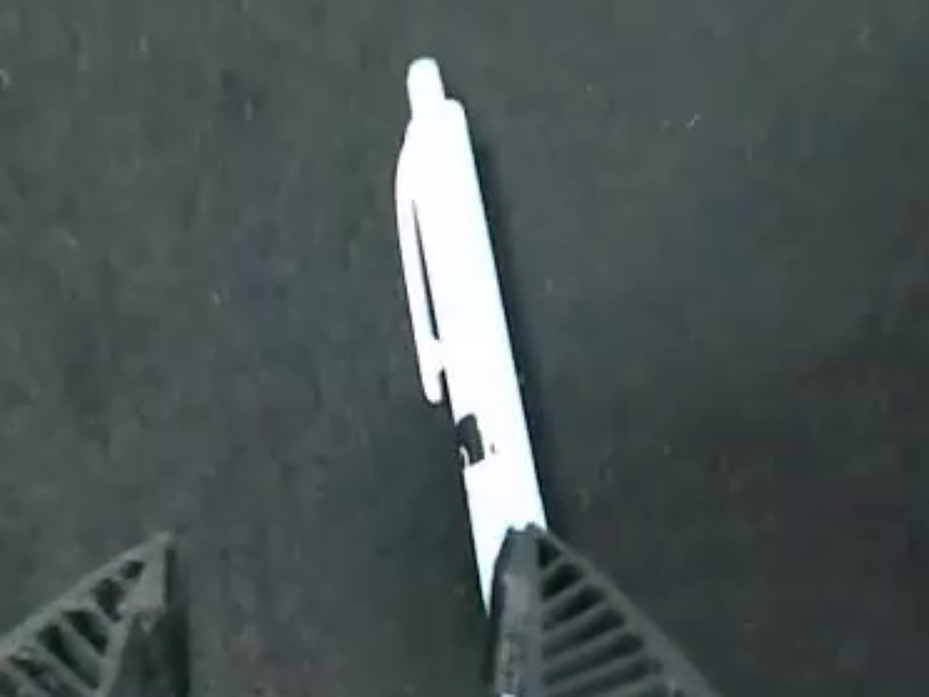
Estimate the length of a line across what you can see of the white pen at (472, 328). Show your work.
Actual size ≈ 1.5 cm
Edges: (415, 339), (505, 322)
Apparent size = √((505 - 415)² + (339 - 322)²) = 92 px
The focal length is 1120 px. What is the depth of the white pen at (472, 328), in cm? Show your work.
Distance = focal length · actual size / apparent size = 1120 · 1.5 / 92 = 18.3 cm
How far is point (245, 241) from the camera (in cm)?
19.4
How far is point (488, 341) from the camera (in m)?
0.183
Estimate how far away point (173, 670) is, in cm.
12.5
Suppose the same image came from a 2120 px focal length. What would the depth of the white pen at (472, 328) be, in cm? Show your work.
Distance = focal length · actual size / apparent size = 2120 · 1.5 / 92 = 34.6 cm
